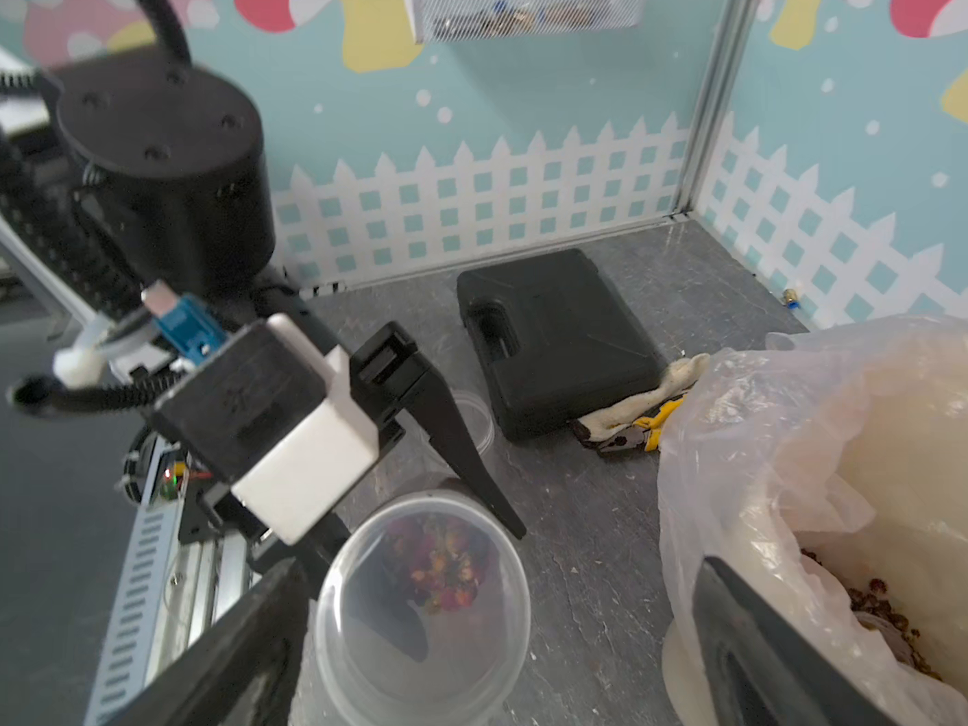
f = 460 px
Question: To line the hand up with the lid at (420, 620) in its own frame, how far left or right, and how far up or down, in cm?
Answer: Left 2.1 cm / down 2.4 cm.

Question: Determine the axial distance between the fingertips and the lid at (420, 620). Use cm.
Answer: 1.1 cm.

